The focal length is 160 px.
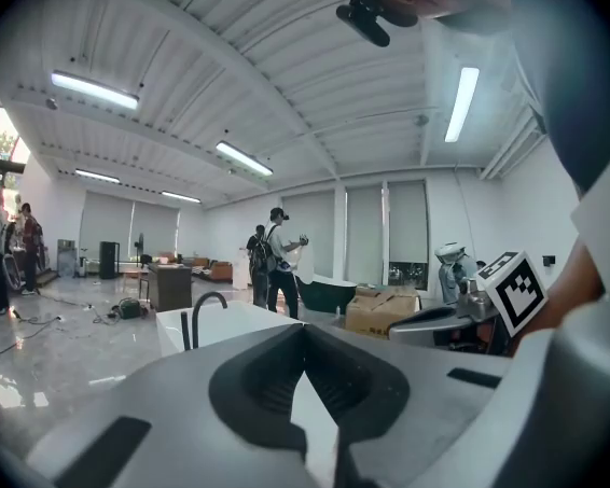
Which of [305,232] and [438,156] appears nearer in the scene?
[438,156]

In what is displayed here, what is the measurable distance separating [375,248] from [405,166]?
6.061 feet

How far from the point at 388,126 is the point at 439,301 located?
332.7 cm

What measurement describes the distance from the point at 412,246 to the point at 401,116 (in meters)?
2.424

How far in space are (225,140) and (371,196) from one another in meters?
3.216

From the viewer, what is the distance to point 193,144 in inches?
97.10

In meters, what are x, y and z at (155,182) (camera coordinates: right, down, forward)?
(-4.356, -1.821, 3.636)

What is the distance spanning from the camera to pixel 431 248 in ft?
9.223

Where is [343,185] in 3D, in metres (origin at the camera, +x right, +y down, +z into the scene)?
(0.915, -1.396, 3.755)

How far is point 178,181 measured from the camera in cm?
394.9

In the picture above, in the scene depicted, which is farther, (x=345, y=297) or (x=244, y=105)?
(x=345, y=297)

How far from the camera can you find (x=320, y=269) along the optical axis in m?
4.033

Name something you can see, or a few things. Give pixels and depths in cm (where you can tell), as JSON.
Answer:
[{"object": "person", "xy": [277, 254]}, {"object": "bathtub", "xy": [234, 316], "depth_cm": 129.6}]

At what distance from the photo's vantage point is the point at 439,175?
2.733m

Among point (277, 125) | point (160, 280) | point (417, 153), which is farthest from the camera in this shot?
point (417, 153)

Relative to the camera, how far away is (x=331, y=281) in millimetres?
3101

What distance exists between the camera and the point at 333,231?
392.9 cm

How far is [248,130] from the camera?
230.1 cm
